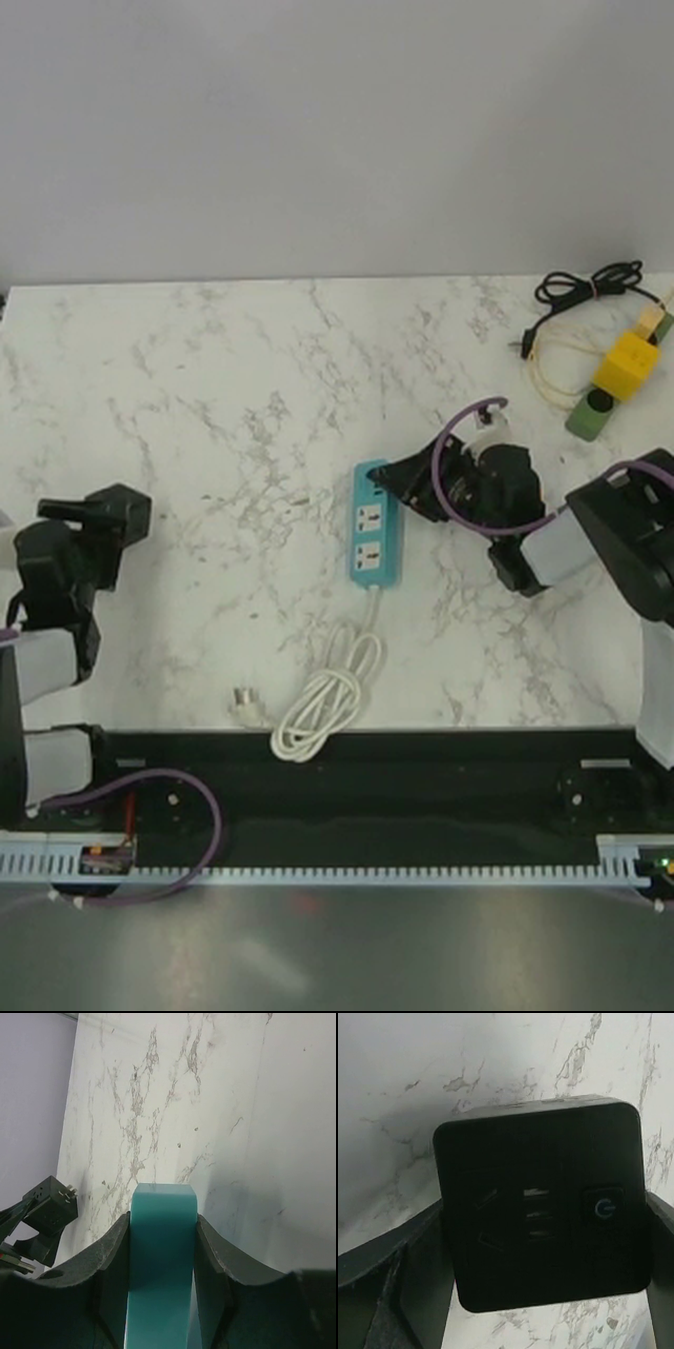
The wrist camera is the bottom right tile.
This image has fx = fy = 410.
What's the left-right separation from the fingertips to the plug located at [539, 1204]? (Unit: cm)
left 0.3 cm
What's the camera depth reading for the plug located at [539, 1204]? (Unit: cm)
12.6 cm
